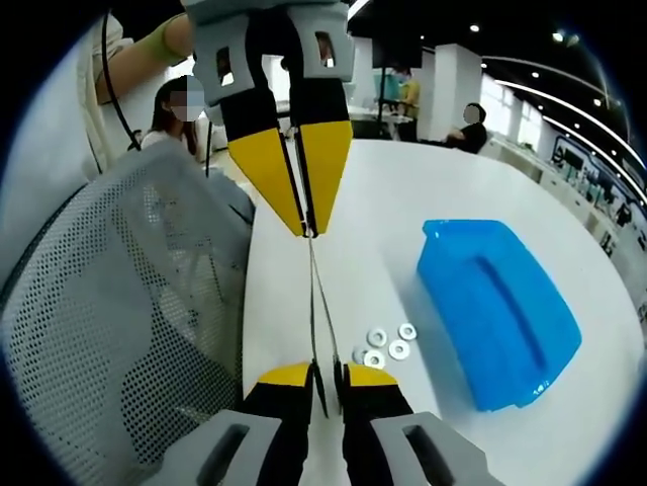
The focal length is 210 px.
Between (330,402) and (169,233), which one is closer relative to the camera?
(330,402)

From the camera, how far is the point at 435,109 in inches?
112.36

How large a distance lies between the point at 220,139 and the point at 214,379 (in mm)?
4525

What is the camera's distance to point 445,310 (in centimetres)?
15.7

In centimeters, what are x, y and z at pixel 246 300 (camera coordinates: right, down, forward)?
(-7.2, 3.7, 17.9)

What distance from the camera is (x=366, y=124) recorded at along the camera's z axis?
6.841ft

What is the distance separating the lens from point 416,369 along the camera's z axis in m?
0.134

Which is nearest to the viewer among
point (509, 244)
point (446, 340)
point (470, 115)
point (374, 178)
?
point (446, 340)

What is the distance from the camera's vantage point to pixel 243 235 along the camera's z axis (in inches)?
9.57

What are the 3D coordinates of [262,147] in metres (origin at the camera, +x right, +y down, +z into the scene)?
(-0.024, -0.042, 0.070)

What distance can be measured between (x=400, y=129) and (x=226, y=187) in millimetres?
2122

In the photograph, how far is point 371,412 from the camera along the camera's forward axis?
60 millimetres

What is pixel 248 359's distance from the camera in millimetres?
140

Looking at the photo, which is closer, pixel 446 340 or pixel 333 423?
pixel 333 423

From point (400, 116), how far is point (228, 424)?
2.351 metres

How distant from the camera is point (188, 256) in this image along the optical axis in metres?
0.165

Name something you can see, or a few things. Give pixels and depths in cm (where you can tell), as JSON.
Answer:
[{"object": "tweezers", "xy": [312, 308]}, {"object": "table", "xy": [405, 203], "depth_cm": 30.8}, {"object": "blue container", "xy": [500, 304], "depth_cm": 16.5}, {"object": "washers", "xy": [376, 336], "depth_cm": 15.5}]

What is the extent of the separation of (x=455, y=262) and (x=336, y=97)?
5.24 inches
